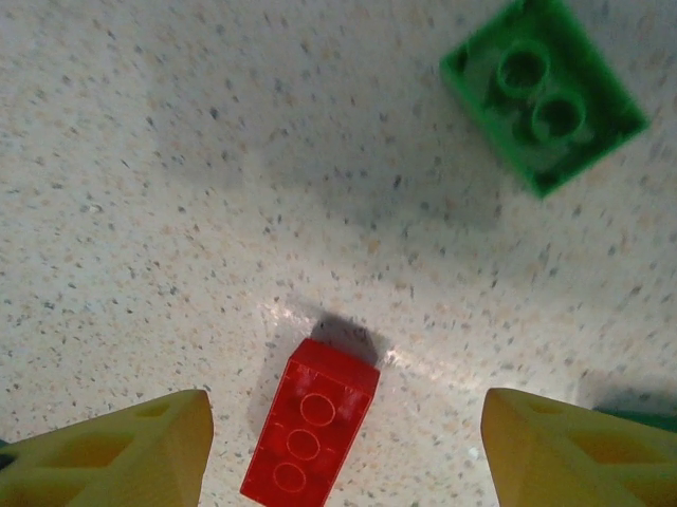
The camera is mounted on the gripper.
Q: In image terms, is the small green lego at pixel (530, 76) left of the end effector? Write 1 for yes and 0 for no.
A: 0
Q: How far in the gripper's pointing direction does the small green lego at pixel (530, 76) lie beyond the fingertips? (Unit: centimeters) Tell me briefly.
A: 5.6 cm ahead.
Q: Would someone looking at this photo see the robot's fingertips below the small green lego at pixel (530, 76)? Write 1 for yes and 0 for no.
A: 1.
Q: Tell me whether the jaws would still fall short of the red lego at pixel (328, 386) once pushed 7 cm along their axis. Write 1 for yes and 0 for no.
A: 0
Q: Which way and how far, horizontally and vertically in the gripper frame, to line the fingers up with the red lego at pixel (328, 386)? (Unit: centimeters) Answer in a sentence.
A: The alignment correction needed for the red lego at pixel (328, 386) in the tool frame is 0.6 cm to the left and 3.0 cm down.
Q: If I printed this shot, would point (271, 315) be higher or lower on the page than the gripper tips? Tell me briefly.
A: Point (271, 315) is higher in the shot.
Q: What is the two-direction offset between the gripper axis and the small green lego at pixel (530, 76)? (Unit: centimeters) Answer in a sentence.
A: You'd move 5.1 cm to the right and 6.7 cm up.
